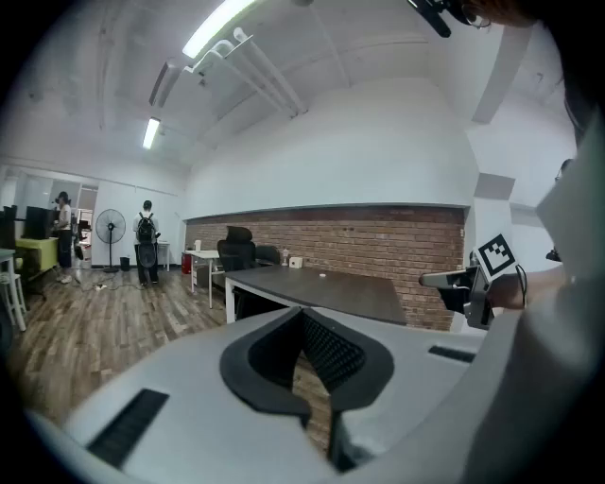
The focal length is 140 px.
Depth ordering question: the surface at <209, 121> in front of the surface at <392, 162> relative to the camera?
nope
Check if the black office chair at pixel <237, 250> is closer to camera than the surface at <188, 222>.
yep
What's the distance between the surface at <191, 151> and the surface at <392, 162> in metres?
It comes to 4.37 metres.
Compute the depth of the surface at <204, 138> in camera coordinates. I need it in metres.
Its depth is about 2.44 metres.
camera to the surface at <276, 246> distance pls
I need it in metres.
About 1.82 metres.
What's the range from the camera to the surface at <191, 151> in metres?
Around 2.82 metres.
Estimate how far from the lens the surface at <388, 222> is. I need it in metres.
That's 1.21 metres.
